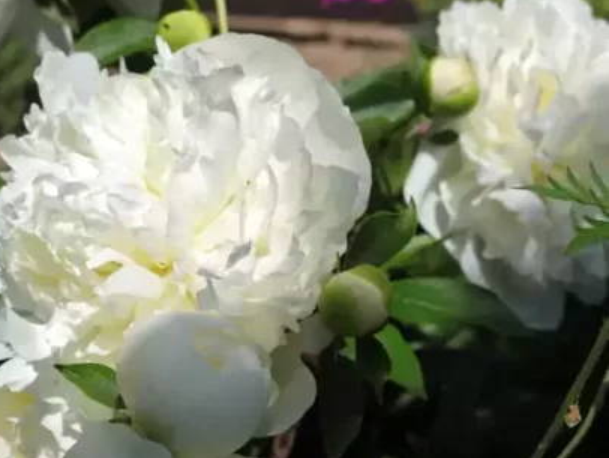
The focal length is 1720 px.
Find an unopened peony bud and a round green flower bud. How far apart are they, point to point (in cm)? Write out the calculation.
Unopened peony bud: at (194, 383), depth ≈ 53.6 cm
Round green flower bud: at (356, 302), depth ≈ 57.6 cm
Gap across the image ≈ 6.0 cm
Depth gap = 57.6 − 53.6 = 4.0 cm
Total distance = √(gap across the image² + depth gap²) = √(6.0² + 4.0²) = 7.2 cm
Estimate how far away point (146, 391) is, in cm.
54.3
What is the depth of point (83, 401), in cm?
57.2
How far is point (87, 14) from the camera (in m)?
0.740
